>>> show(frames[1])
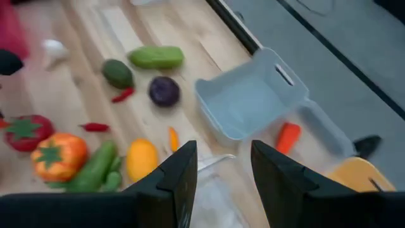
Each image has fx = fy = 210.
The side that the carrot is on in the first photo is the right.
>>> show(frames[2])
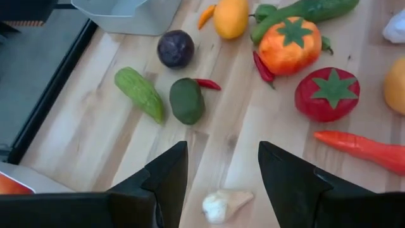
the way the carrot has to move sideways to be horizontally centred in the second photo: left.
